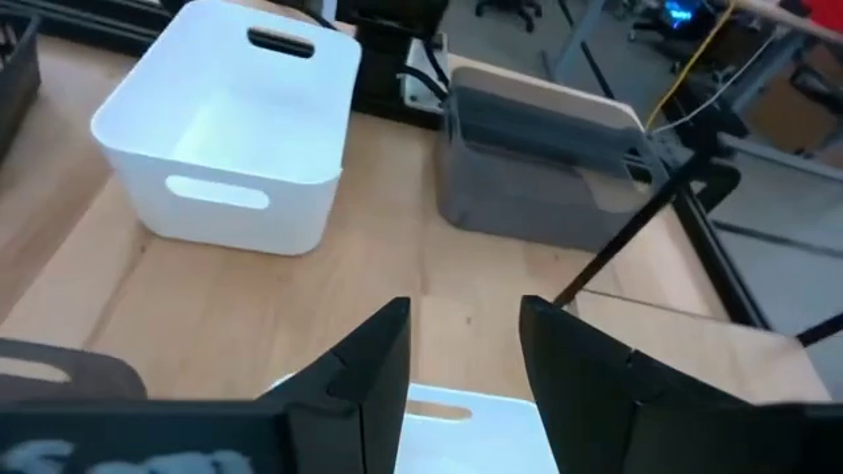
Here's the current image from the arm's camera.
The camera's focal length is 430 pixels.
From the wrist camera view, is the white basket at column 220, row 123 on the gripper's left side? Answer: yes
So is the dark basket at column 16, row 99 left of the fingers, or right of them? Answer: left
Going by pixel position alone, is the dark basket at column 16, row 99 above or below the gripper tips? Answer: above
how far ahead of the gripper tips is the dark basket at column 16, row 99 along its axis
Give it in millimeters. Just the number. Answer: 207
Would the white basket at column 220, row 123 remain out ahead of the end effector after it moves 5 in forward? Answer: yes
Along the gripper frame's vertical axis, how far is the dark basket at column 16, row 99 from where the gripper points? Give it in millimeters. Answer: 44 up
